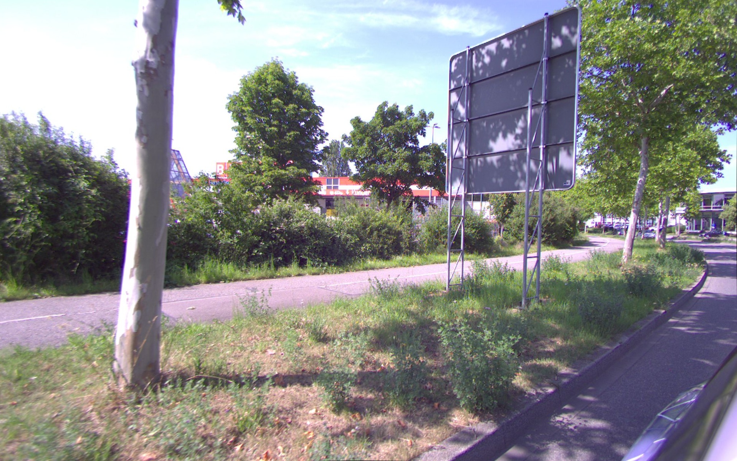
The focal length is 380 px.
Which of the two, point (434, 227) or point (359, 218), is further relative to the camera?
point (434, 227)

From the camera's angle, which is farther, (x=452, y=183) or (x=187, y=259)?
(x=187, y=259)

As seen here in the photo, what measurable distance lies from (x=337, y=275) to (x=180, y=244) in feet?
14.0

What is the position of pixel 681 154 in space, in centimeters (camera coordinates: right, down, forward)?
(1724, -375, 2069)

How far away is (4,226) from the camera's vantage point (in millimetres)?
7139

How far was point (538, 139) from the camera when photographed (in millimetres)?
7272

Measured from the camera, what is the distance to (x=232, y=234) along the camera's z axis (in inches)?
454

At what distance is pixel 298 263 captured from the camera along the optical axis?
462 inches

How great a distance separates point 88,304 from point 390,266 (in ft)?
29.1

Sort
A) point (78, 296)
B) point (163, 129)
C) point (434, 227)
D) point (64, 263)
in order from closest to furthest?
point (163, 129) → point (78, 296) → point (64, 263) → point (434, 227)

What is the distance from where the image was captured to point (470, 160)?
8452 millimetres

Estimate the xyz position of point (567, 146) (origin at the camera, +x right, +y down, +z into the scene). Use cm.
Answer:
(365, -137, 680)

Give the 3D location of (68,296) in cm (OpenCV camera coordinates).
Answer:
(-548, 126, 708)

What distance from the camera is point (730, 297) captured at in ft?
29.1

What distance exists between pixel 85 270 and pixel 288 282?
4.59 m

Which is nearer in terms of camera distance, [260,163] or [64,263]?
[64,263]

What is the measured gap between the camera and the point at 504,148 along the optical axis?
7790mm

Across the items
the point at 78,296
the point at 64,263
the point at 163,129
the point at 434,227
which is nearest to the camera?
the point at 163,129

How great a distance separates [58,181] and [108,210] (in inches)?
42.4

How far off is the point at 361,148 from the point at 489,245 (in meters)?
8.91

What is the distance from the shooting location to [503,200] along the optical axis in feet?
109

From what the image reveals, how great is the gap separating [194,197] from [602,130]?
663 inches

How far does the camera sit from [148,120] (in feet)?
9.31
